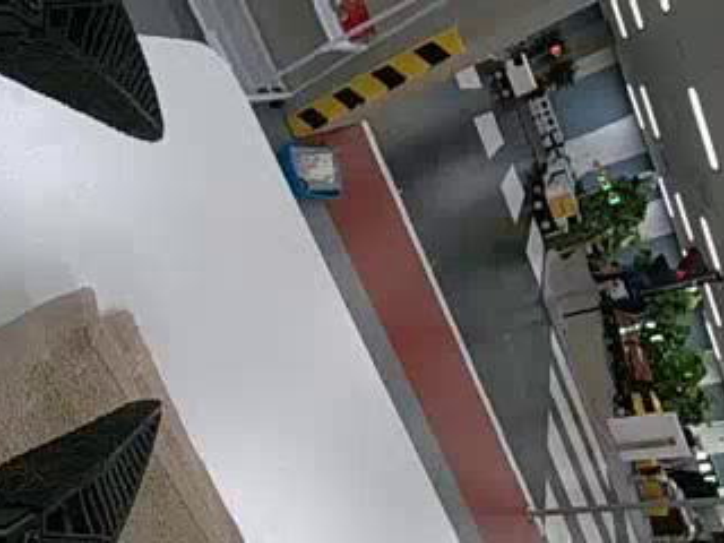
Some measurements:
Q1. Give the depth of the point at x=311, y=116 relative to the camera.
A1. ~2099 mm

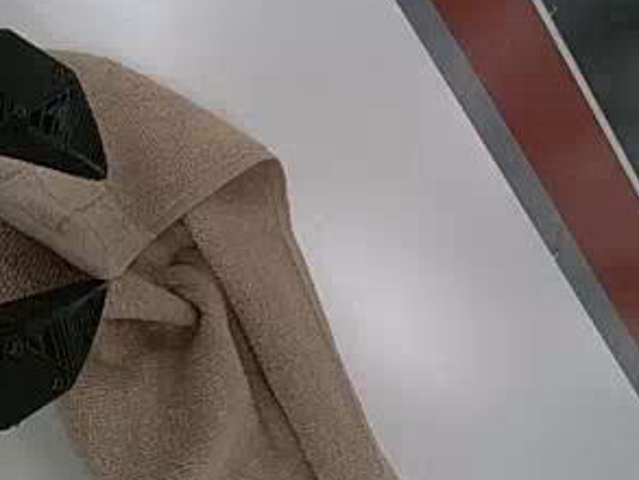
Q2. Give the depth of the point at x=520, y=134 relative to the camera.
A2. ~2176 mm

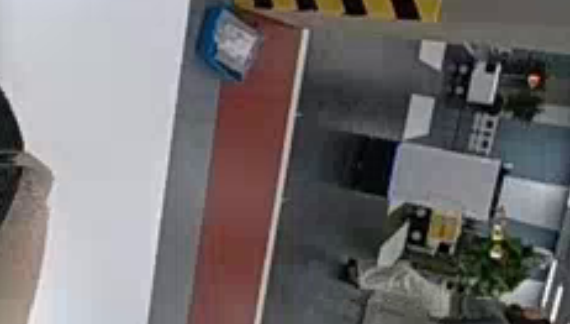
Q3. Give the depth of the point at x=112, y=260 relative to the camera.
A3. ~497 mm

